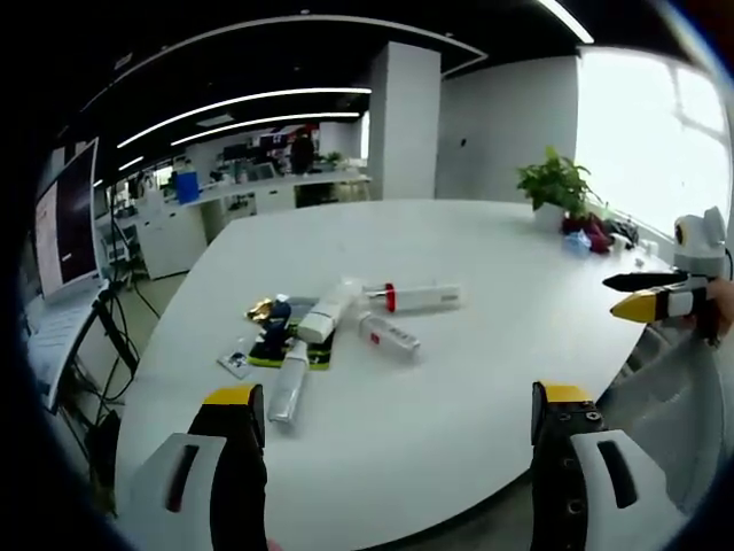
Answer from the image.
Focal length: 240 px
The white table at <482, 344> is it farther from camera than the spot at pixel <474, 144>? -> No
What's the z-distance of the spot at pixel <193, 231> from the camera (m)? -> ~1.893 m
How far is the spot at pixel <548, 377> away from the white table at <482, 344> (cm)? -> ~11.1 cm
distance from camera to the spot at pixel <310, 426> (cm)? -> ~20.8 cm
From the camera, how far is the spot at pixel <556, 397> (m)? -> ~0.079 m
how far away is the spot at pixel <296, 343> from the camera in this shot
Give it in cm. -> ~28.4 cm
